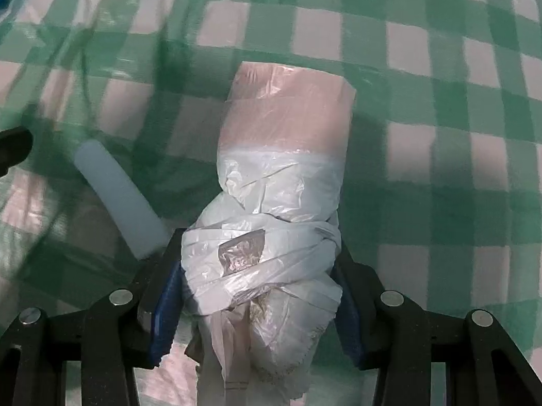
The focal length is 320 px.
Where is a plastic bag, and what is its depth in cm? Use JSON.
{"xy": [259, 253], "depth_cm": 8.2}
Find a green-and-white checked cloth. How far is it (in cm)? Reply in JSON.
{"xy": [494, 188], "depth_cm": 15.1}
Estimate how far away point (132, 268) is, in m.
0.148
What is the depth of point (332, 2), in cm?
18.2
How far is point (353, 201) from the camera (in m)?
0.156
